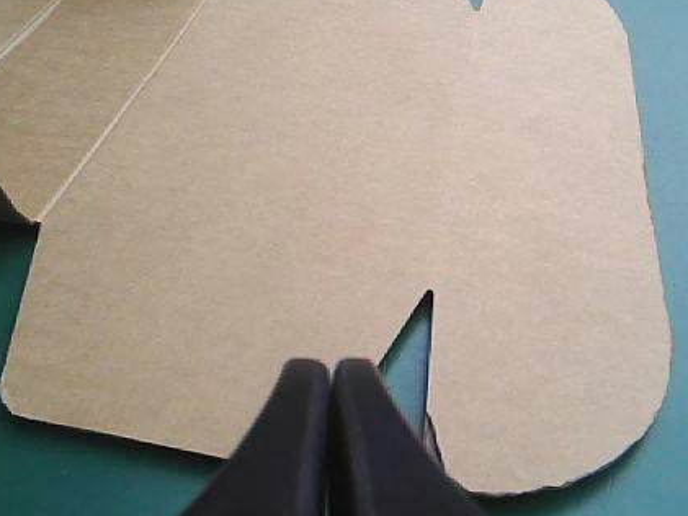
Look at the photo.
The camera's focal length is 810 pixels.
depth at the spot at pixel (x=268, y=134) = 43 cm
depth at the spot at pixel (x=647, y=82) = 50 cm
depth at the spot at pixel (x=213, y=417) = 30 cm
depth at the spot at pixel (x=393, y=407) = 10 cm
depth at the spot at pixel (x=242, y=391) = 31 cm
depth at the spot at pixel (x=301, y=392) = 11 cm
